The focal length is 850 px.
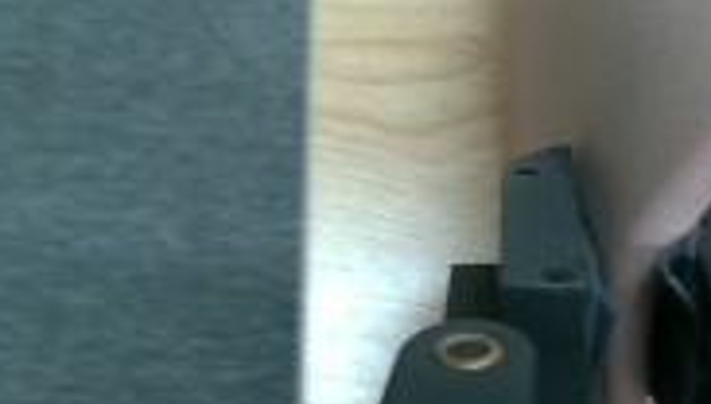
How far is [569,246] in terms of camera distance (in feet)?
0.27

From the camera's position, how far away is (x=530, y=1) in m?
0.14

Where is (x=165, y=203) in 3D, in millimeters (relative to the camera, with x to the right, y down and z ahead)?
(-168, 2, 821)

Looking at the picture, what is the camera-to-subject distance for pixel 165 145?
0.84 m

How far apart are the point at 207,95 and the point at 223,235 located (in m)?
0.15

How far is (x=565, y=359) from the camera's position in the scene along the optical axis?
0.08m

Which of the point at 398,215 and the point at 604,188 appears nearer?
the point at 604,188

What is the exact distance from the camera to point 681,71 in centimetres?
8.0

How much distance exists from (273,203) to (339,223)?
698mm

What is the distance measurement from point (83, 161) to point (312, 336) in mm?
745

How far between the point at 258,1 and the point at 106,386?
405mm

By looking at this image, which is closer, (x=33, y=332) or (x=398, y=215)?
(x=398, y=215)

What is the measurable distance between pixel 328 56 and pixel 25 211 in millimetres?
725

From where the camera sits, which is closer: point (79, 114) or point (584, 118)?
point (584, 118)

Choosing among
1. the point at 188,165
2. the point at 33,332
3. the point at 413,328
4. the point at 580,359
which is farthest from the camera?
the point at 188,165

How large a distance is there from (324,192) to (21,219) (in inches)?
28.76

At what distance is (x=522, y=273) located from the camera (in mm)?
79

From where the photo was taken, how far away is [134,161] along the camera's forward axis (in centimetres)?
83.4

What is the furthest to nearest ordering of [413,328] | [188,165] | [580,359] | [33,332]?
[188,165] → [33,332] → [413,328] → [580,359]

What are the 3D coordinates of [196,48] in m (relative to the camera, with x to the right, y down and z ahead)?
(-0.151, -0.152, 0.882)

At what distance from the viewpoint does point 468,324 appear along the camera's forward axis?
3.01 inches

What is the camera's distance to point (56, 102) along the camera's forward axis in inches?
33.53

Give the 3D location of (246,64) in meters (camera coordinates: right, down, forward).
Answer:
(-0.103, -0.137, 0.879)
